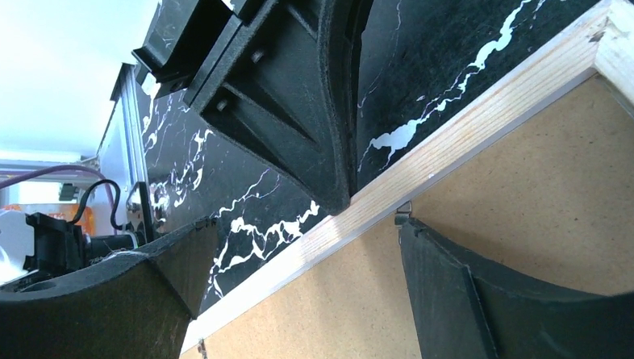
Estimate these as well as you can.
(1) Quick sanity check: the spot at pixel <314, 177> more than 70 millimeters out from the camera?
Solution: yes
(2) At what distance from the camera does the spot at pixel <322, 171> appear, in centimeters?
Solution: ~15.7 centimeters
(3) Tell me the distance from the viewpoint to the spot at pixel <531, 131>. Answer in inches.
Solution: ~4.8 inches
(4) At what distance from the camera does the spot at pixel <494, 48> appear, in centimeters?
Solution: ~13.9 centimeters
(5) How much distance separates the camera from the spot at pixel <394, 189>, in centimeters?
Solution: ~15.1 centimeters
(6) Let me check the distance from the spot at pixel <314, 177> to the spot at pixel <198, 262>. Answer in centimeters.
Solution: ~6.2 centimeters
